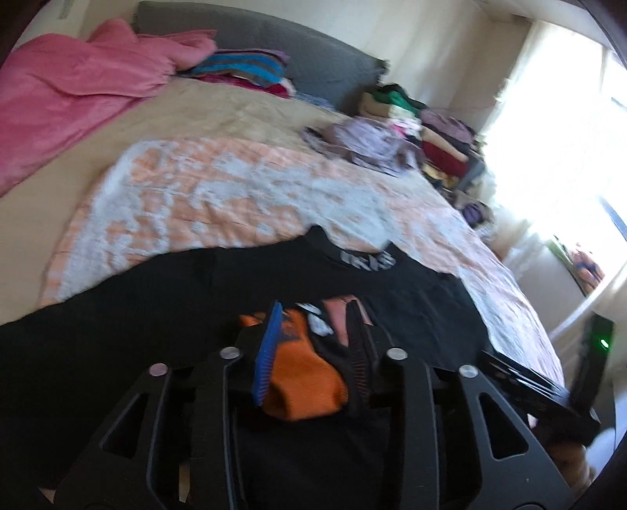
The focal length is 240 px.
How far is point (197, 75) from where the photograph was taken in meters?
1.049

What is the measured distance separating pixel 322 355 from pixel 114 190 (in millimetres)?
302

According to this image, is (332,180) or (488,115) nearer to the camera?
(332,180)

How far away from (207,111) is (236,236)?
1.922 feet

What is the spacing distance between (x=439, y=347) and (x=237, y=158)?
1.357ft

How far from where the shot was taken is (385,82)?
5.778 ft

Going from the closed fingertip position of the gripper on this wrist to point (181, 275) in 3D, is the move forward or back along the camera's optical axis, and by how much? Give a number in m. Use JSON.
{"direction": "forward", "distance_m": 0.037}

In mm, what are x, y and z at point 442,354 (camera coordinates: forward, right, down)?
(229, 148, 118)

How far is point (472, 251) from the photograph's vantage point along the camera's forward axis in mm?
559

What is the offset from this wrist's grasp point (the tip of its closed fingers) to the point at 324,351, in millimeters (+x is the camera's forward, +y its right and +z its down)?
(50, 9, 45)

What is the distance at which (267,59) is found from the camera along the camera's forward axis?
1.147 metres

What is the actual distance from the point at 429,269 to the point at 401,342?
0.170 metres

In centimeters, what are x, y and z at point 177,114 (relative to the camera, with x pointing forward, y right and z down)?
(50.5, -36.7, -36.9)

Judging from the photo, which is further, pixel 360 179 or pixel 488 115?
pixel 488 115

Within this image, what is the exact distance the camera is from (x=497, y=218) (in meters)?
1.480

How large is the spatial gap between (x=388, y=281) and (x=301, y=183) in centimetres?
23.2

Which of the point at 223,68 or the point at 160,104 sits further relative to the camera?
the point at 223,68

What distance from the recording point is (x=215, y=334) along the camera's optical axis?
151mm

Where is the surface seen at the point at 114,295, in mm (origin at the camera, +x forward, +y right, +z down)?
(128, -143, 33)

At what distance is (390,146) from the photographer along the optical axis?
0.799m

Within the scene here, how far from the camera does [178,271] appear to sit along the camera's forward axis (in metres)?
0.168

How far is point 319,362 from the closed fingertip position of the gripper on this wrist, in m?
0.057

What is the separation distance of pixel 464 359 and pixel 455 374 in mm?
239

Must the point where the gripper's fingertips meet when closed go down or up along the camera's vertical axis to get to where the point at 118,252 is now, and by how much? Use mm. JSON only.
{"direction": "up", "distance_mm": 33}

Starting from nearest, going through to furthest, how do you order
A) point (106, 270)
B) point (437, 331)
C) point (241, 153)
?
point (106, 270) → point (437, 331) → point (241, 153)

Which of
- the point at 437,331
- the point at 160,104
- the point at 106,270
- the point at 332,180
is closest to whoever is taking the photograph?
the point at 106,270

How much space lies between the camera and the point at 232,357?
0.233 ft
